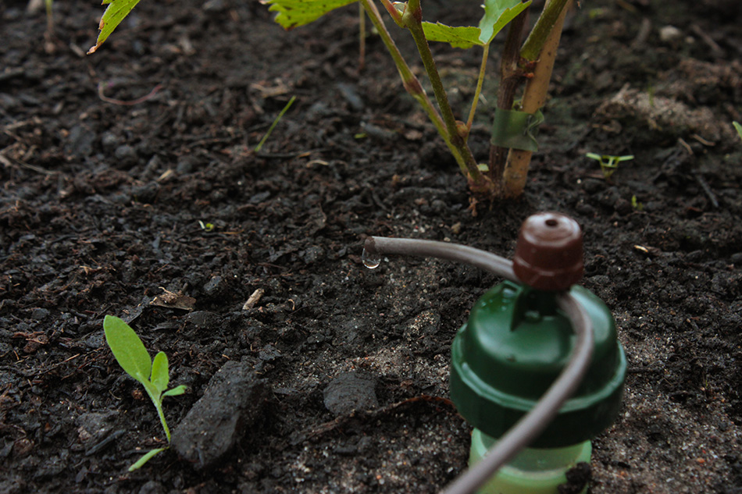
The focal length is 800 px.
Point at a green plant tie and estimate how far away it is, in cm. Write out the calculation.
Location: (516, 129)
Edges: (492, 128), (537, 130)
Span in pixels = √((537 - 492)² + (130 - 128)²) = 45 px
Physical span ≈ 1.8 cm
Distance = focal length · physical span / span in pixels = 800 · 1.8 / 45 = 32.0 cm
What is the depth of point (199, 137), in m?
0.404
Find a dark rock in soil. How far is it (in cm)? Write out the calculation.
Location: (220, 415)
Edges: (186, 460), (253, 372)
Span in pixels = √((253 - 186)² + (460 - 372)²) = 111 px
Physical span ≈ 3.5 cm
Distance = focal length · physical span / span in pixels = 800 · 3.5 / 111 = 25.2 cm
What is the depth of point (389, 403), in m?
0.272
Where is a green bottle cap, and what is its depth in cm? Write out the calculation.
Location: (537, 343)
Edges: (533, 446), (549, 212)
Span in pixels = √((549 - 533)² + (446 - 212)²) = 235 px
Physical span ≈ 6.1 cm
Distance = focal length · physical span / span in pixels = 800 · 6.1 / 235 = 20.8 cm
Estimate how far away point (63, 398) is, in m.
0.271
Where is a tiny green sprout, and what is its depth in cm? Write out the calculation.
Location: (140, 371)
Edges: (115, 317), (169, 446)
Span in pixels = √((169 - 115)² + (446 - 317)²) = 140 px
Physical span ≈ 4.4 cm
Distance = focal length · physical span / span in pixels = 800 · 4.4 / 140 = 25.1 cm
